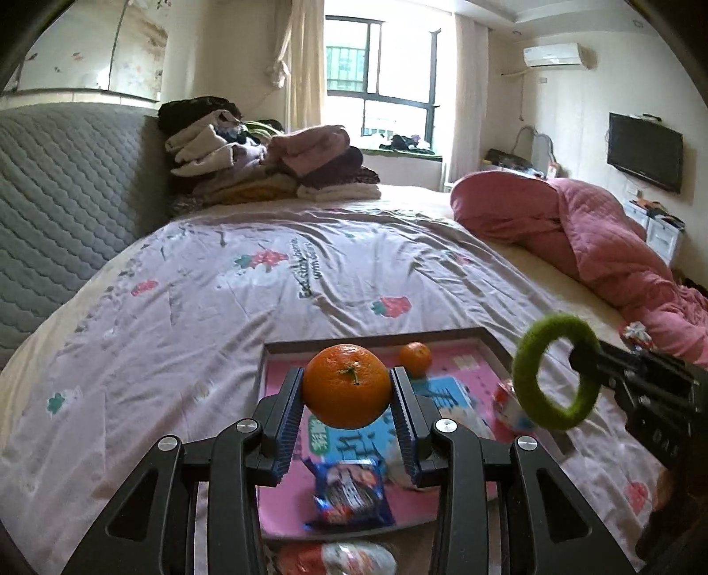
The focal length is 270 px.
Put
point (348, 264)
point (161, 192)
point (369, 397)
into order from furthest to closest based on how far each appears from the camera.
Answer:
point (161, 192) > point (348, 264) > point (369, 397)

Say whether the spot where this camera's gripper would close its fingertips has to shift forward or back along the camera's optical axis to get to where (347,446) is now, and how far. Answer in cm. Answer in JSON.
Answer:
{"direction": "forward", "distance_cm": 10.3}

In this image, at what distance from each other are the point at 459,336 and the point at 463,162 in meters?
2.861

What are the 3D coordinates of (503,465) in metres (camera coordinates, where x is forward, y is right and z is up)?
(0.061, 0.045, -0.048)

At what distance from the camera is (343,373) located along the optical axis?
10.2cm

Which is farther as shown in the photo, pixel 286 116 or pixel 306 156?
pixel 286 116

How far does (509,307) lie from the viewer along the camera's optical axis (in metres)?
0.451

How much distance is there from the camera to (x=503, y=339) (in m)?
0.379

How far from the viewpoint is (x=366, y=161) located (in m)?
2.550

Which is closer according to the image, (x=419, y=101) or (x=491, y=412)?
(x=491, y=412)

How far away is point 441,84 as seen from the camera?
2.456 m

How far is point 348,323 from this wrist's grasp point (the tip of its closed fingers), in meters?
0.273

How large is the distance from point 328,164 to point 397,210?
0.373m

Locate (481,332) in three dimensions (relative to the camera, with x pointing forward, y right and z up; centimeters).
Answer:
(35.6, 18.7, -4.2)

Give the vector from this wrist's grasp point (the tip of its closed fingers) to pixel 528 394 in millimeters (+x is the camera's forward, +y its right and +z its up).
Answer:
(5, 110, -21)

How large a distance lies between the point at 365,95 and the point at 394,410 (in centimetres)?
363.7

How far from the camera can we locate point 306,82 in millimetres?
1826

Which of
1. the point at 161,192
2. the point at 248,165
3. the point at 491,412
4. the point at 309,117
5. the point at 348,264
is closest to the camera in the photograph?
the point at 491,412

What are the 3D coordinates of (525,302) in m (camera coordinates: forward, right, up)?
(0.469, 0.355, 0.002)

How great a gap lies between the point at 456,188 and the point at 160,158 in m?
1.247

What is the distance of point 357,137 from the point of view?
2.811m

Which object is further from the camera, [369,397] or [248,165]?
[248,165]

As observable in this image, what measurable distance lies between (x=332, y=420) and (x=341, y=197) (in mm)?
1132

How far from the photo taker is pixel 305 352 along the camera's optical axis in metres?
0.328

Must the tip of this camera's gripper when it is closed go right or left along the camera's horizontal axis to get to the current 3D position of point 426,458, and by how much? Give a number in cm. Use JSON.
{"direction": "right", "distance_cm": 2.3}

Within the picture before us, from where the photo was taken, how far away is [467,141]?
2378mm

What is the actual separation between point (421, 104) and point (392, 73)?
1.844 feet
